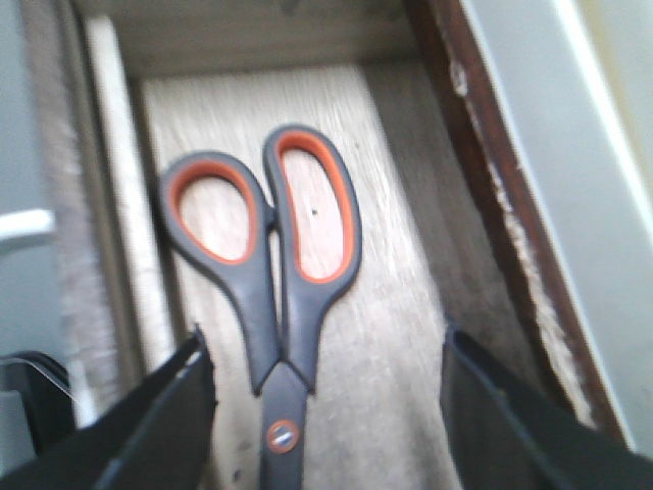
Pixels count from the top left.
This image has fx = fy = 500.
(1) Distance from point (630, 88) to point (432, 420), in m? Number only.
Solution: 0.137
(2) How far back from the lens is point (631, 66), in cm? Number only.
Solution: 11.1
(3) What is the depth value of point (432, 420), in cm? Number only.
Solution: 19.6
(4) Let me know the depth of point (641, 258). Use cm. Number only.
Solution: 10.0
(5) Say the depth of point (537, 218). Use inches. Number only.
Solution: 4.7
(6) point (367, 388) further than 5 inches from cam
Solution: yes
